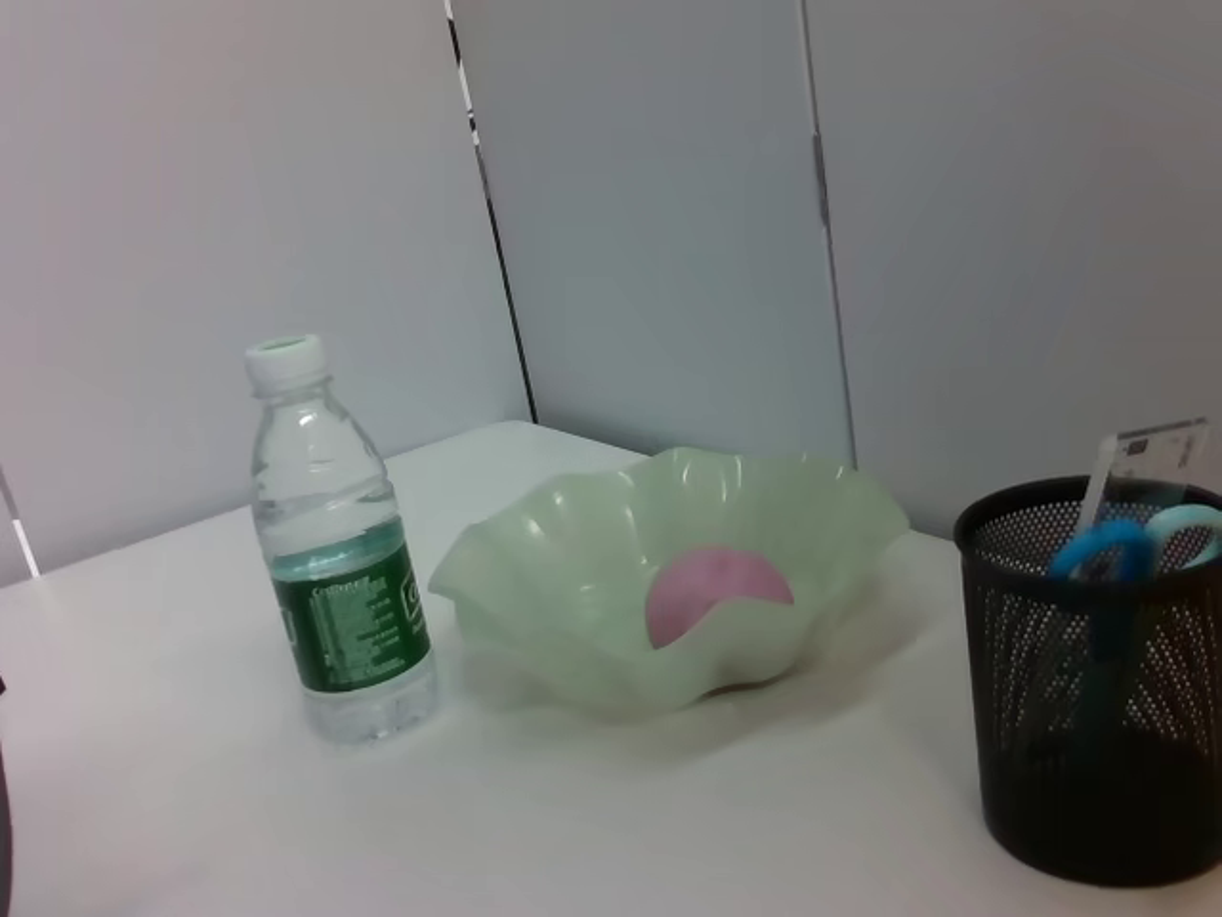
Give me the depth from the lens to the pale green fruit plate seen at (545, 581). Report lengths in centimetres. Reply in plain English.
The distance from the camera to the pale green fruit plate seen at (545, 581) is 59 cm.
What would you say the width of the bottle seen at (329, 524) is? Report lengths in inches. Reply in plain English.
From the image, the width of the bottle seen at (329, 524) is estimated at 2 in.
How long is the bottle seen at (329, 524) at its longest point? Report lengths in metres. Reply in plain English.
The object referred to as the bottle seen at (329, 524) is roughly 0.18 m long.
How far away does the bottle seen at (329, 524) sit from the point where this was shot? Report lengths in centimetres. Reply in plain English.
From where the picture was taken, the bottle seen at (329, 524) is about 48 cm away.
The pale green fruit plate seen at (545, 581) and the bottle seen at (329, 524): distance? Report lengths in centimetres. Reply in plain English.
A straight line from the pale green fruit plate seen at (545, 581) to the bottle seen at (329, 524) would be 14 cm long.
